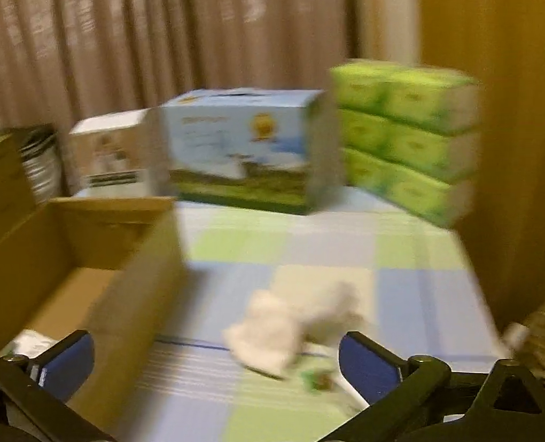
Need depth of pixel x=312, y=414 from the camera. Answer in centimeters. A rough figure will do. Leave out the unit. 36
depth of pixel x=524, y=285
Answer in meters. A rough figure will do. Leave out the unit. 0.89
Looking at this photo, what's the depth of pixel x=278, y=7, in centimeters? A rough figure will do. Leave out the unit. 138
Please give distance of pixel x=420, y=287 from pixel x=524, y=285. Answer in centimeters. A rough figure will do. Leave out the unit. 59
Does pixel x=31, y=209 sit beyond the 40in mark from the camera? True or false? True.
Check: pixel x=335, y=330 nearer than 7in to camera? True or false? False.
